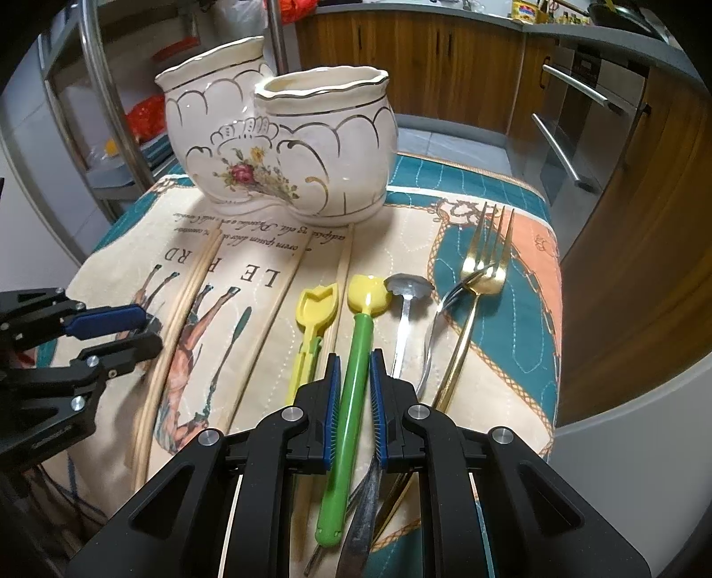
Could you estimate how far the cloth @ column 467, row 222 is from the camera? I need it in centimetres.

18.2 cm

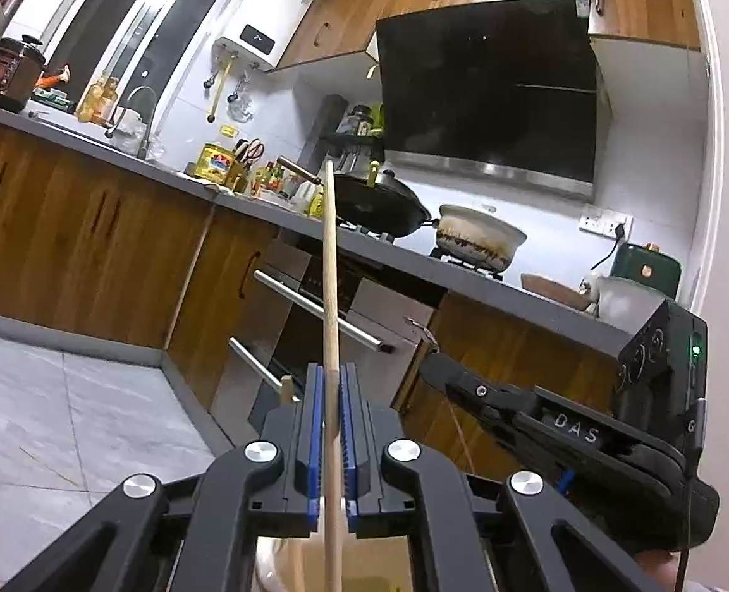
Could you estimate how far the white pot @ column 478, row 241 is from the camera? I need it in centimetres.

92.2 cm

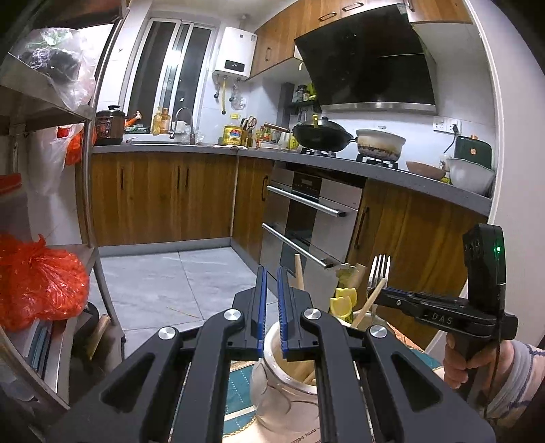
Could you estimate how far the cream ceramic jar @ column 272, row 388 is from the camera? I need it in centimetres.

11.5 cm

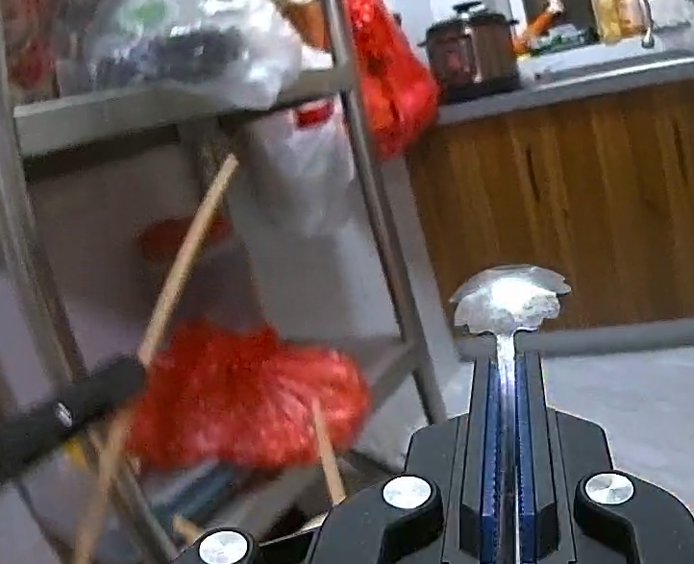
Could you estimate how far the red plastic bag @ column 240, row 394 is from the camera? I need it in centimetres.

69.0 cm

